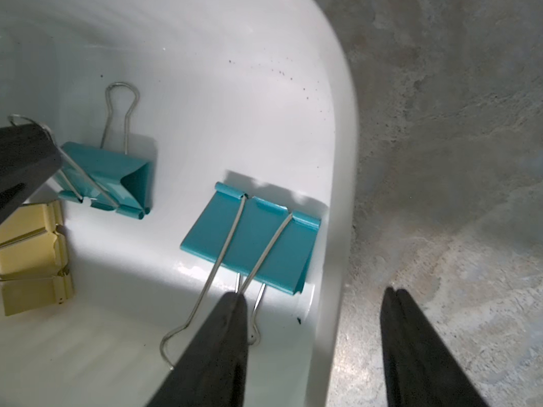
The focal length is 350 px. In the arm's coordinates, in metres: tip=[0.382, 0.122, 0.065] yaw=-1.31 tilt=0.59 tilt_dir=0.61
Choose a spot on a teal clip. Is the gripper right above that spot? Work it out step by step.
Teal clip: pixel (282, 271)
Spot straight below the gripper: (304, 364)
Gap right in the picture ~ -0.022 m
Gap up in the picture ~ 0.012 m
Picture right, in the arm's axes = (cos(yaw), sin(yaw)) = (cos(-1.31), sin(-1.31)) = (0.258, -0.966)
Picture up, in the arm's axes = (-sin(yaw), cos(yaw)) = (0.966, 0.258)
Move = gap right * picture right + gap up * picture up = -0.022 * (0.258, -0.966) + 0.012 * (0.966, 0.258) = (0.006, 0.024) m
Target = tip + move = (0.382, 0.122) + (0.006, 0.024) = (0.388, 0.146) m
Distance to move = sqrt(0.006**2 + 0.024**2) = 0.025 m
Lined up (within 0.02 m)? 0.025 >= 0.02, so no
